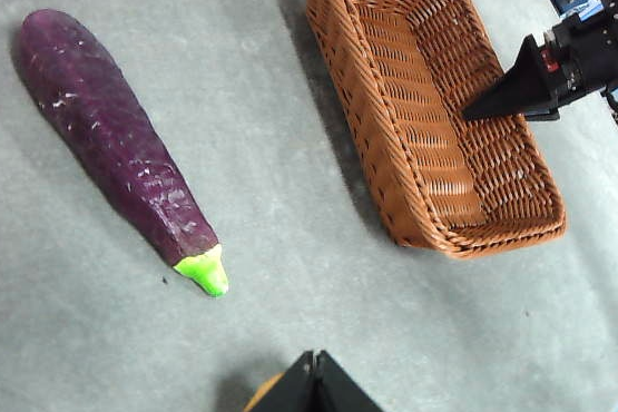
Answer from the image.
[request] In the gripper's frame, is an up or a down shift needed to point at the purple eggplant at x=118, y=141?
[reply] Up.
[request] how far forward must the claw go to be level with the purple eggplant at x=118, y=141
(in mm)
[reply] 141 millimetres.
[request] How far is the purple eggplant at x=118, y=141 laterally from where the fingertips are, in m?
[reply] 0.097 metres left.
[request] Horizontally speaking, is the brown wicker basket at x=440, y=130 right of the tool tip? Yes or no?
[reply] Yes.
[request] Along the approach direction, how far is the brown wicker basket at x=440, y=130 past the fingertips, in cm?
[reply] 38.4 centimetres.
